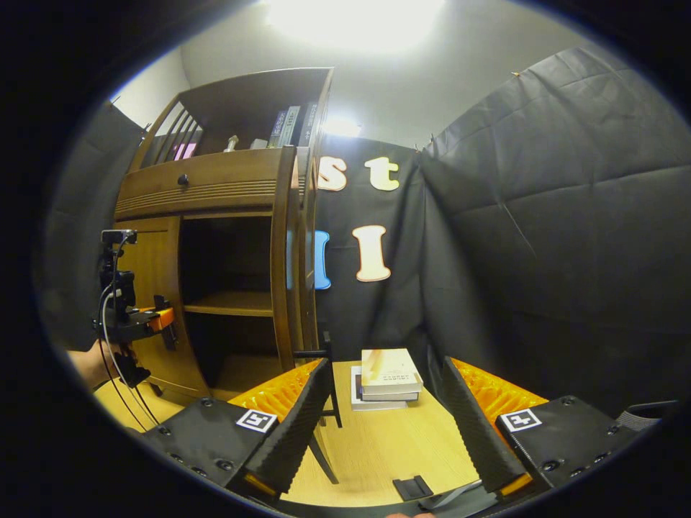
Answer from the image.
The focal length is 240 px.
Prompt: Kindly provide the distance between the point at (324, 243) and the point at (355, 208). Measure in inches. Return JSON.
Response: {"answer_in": 10.7}

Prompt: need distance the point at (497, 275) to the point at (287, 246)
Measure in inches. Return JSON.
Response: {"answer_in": 28.6}

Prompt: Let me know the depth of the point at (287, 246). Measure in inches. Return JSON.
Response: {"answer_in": 6.6}

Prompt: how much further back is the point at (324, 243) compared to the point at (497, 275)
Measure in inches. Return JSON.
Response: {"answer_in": 20.3}

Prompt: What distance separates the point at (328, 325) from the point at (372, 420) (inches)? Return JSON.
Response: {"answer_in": 26.7}

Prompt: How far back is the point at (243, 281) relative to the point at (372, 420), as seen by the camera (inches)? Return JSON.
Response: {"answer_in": 9.7}

